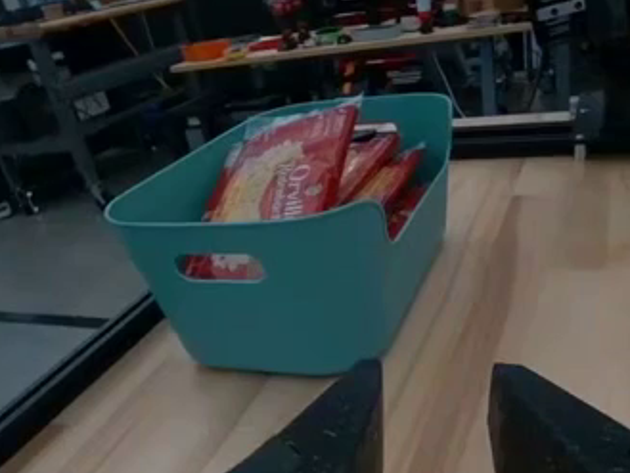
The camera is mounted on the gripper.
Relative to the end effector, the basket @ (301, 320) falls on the left.
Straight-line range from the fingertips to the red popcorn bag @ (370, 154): 427 mm.
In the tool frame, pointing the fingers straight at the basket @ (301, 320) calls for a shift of 64 mm to the left and 93 mm down.
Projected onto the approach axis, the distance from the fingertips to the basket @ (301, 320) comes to 249 mm.
